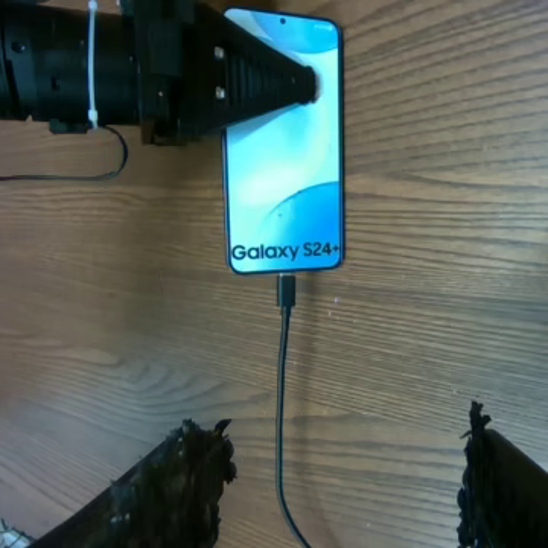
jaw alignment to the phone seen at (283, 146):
Left by 4.2 cm / up by 1.4 cm
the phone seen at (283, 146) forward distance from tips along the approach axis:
23.8 cm
